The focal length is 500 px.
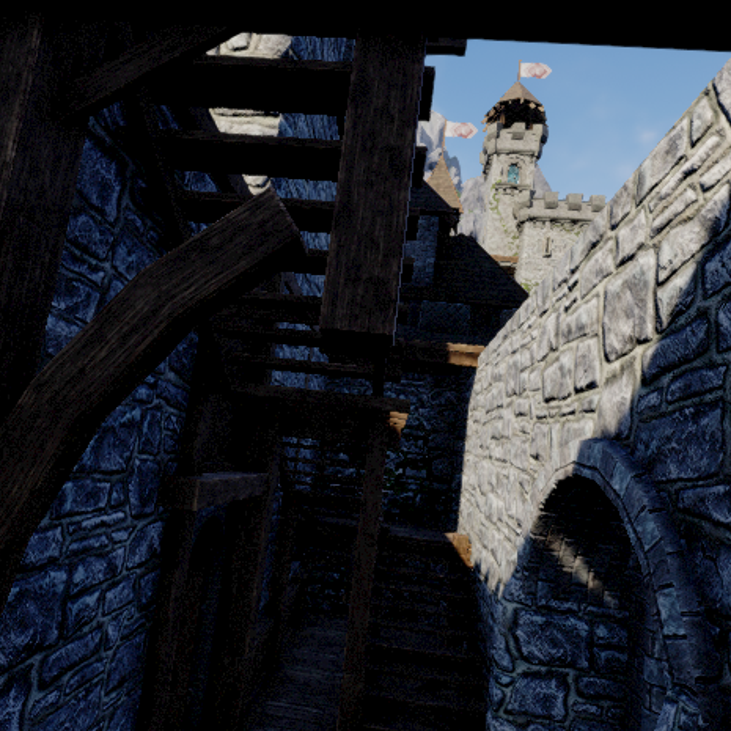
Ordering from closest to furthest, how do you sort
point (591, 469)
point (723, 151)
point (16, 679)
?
point (16, 679) < point (723, 151) < point (591, 469)

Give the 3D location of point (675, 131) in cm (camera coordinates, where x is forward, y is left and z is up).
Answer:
(341, -202, 152)

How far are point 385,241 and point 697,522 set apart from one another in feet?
7.39

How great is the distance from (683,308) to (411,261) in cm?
166

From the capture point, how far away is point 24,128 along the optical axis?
1863mm

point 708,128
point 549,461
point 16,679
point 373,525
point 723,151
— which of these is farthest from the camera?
point 373,525

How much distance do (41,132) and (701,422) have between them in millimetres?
3325

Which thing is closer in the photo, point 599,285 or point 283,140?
point 283,140

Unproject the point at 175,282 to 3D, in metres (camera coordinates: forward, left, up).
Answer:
(1.78, 0.67, 0.29)

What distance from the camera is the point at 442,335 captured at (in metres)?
14.0

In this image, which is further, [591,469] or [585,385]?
[585,385]

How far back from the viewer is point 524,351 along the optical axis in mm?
6750

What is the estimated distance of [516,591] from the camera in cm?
527

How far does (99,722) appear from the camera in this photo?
3.41 metres

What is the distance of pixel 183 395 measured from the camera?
4.35 metres

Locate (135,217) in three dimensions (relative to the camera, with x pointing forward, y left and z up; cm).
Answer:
(338, 153, 98)

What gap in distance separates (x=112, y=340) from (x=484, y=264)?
17.2 meters

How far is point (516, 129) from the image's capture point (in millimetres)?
61595

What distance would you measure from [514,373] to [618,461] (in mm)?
3830

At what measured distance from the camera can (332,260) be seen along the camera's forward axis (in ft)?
5.51

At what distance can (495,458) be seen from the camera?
25.3ft

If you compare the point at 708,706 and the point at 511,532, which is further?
the point at 511,532

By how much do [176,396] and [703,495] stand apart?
3.74 m
